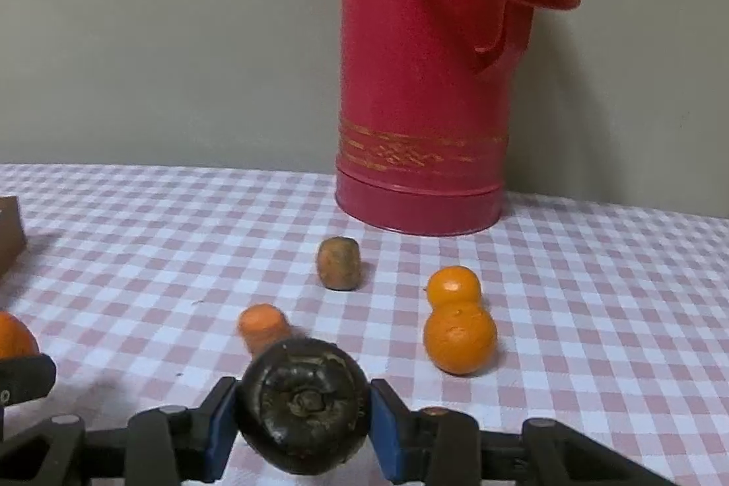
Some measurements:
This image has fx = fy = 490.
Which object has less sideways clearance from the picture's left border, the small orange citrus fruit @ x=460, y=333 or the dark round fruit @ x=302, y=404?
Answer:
the dark round fruit
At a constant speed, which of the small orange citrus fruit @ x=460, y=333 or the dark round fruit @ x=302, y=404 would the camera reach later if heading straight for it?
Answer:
the small orange citrus fruit
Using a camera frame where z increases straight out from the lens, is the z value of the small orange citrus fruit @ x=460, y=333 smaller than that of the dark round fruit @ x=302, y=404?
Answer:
no
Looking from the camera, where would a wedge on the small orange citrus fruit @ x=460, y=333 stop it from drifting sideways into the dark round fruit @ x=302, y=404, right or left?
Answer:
left
